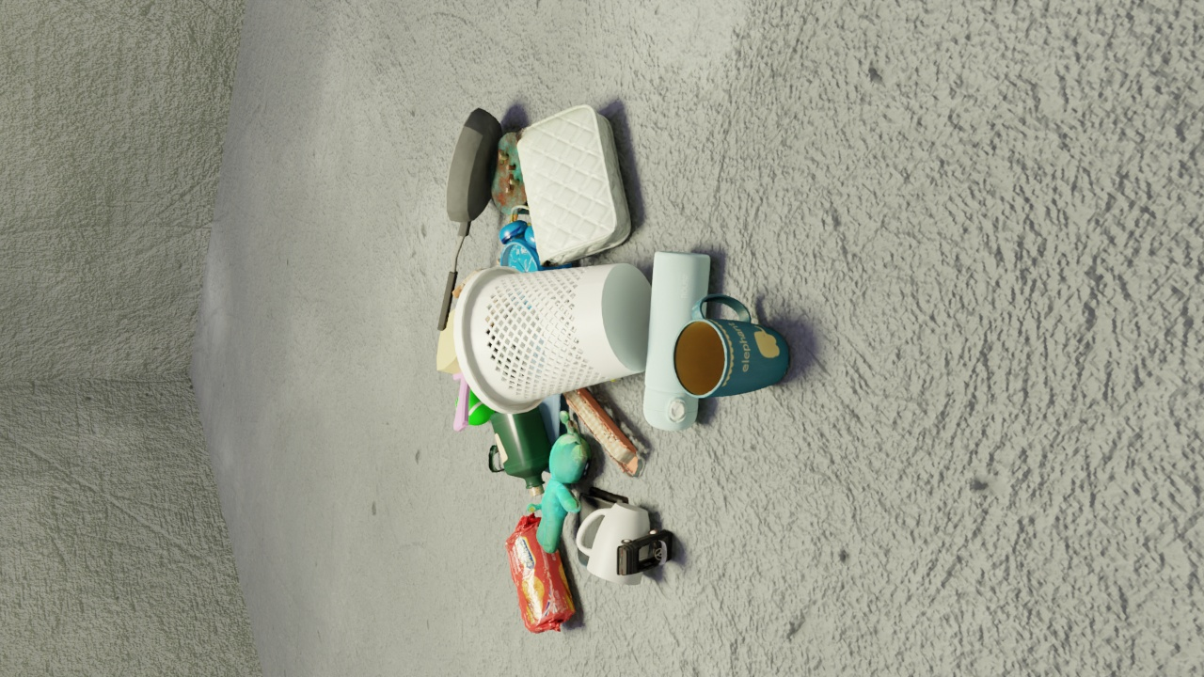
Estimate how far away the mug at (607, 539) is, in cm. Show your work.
Opposite edges: (616, 503), (616, 583)
True size across the view ≈ 10.4 cm
Size in the image = 583 - 503 = 80 px
Focal length ≈ 860 px
Distance from the camera = focal length * true size / size in the image = 860 * 10.4 / 80 = 111.8 cm
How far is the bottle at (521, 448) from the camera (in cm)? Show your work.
Opposite edges: (529, 411), (529, 490)
True size across the view ≈ 11.5 cm
Size in the image = 490 - 411 = 79 px
Distance from the camera = focal length * true size / size in the image = 860 * 11.5 / 79 = 125.2 cm
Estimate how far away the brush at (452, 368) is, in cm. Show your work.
Opposite edges: (449, 315), (467, 426)
True size across the view ≈ 18.3 cm
Size in the image = sqrt((467 - 449)^2 + (426 - 315)^2) = 112 px
Distance from the camera = focal length * true size / size in the image = 860 * 18.3 / 112 = 140.5 cm
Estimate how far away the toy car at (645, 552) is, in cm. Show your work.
Opposite edges: (617, 562), (672, 543)
True size across the view ≈ 7.2 cm
Size in the image = sqrt((672 - 617)^2 + (562 - 543)^2) = 58 px
Distance from the camera = focal length * true size / size in the image = 860 * 7.2 / 58 = 106.8 cm
